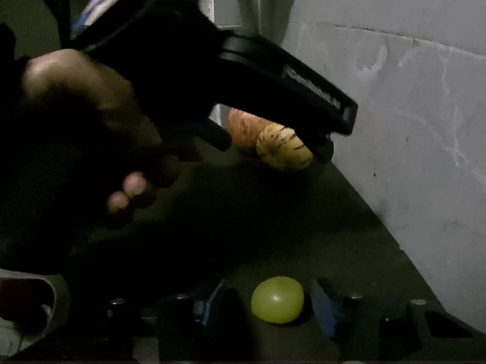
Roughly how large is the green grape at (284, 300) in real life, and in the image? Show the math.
Actual size ≈ 2.7 cm
Endpoints: (251, 300), (303, 300)
Size in the image = 303 − 251 = 52 px
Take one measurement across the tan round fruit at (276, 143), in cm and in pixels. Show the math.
Actual size ≈ 4.9 cm
Endpoints: (264, 128), (297, 170)
Size in the image = √((297 − 264)² + (170 − 128)²) = 53 px
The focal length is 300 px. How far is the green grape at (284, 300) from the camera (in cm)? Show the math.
Distance = focal length × actual size / size in the image = 300 × 2.7 / 52 = 15.6 cm
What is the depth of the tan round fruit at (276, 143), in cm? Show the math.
Distance = focal length × actual size / size in the image = 300 × 4.9 / 53 = 27.7 cm
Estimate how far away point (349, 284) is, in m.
0.176
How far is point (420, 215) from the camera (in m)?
0.180
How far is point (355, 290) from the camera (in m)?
0.172
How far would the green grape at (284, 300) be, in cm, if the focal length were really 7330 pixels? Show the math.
Distance = focal length × actual size / size in the image = 7330 × 2.7 / 52 = 380.6 cm
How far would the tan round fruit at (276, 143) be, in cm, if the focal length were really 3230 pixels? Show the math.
Distance = focal length × actual size / size in the image = 3230 × 4.9 / 53 = 298.6 cm
